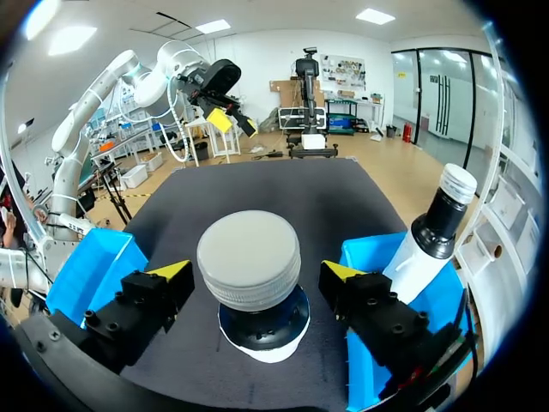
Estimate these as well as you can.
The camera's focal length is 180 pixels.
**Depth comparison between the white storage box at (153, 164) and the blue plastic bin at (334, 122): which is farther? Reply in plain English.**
Of the white storage box at (153, 164) and the blue plastic bin at (334, 122), the one sitting further away is the blue plastic bin.

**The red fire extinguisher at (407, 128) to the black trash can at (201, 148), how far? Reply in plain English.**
Going straight from the red fire extinguisher at (407, 128) to the black trash can at (201, 148) covers 429.3cm.

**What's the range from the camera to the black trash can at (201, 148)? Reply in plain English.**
The estimated depth of the black trash can at (201, 148) from the camera is 264.2cm.

